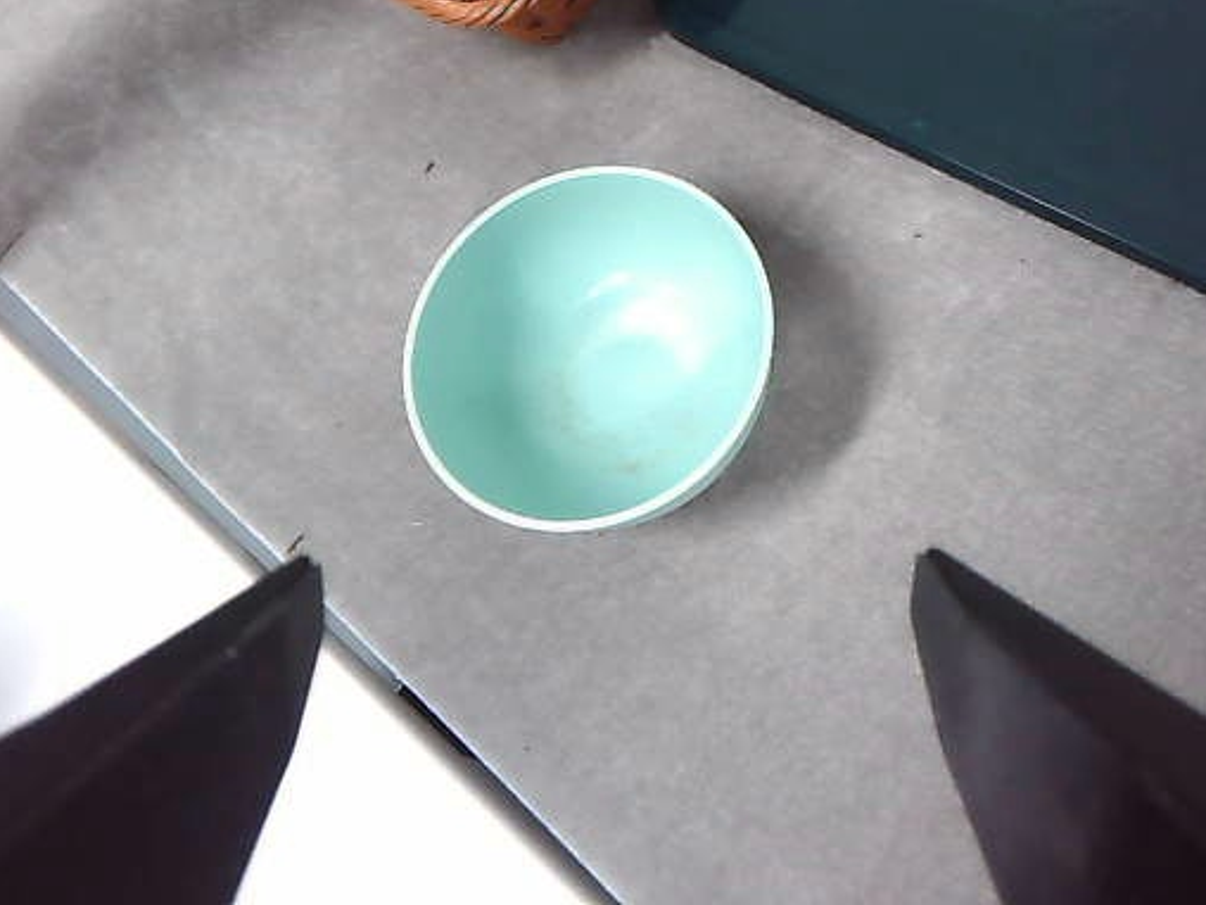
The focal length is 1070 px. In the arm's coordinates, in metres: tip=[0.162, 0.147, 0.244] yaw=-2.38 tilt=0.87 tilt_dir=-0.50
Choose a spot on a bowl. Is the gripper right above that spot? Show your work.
Bowl: pixel (592, 347)
Going straight down, the gripper lands at: (869, 748)
Error right in the picture: about -0.085 m
Error up in the picture: about 0.134 m
Picture right, in the arm's axes = (cos(yaw), sin(yaw)) = (cos(-2.38), sin(-2.38)) = (-0.724, -0.690)
Picture up, in the arm's axes = (-sin(yaw), cos(yaw)) = (0.690, -0.724)
Move = error right * picture right + error up * picture up = -0.085 * (-0.724, -0.690) + 0.134 * (0.690, -0.724) = (0.154, -0.038) m
Goal = tip + move = (0.162, 0.147) + (0.154, -0.038) = (0.316, 0.109) m
Length of the move = sqrt(0.154^2 + (-0.038)^2) = 0.159 m
Lined up (within 0.02 m)? 0.159 >= 0.02, so no
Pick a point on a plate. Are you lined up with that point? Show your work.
Plate: pixel (1026, 3)
Going straight down, the gripper lands at: (869, 748)
Error right in the picture: about 0.078 m
Error up in the picture: about 0.246 m
Picture right, in the arm's axes = (cos(yaw), sin(yaw)) = (cos(-2.38), sin(-2.38)) = (-0.724, -0.690)
Picture up, in the arm's axes = (-sin(yaw), cos(yaw)) = (0.690, -0.724)
Move = error right * picture right + error up * picture up = 0.078 * (-0.724, -0.690) + 0.246 * (0.690, -0.724) = (0.113, -0.232) m
Goal = tip + move = (0.162, 0.147) + (0.113, -0.232) = (0.275, -0.085) m
Length of the move = sqrt(0.113^2 + (-0.232)^2) = 0.258 m
Lined up (within 0.02 m)? 0.258 >= 0.02, so no
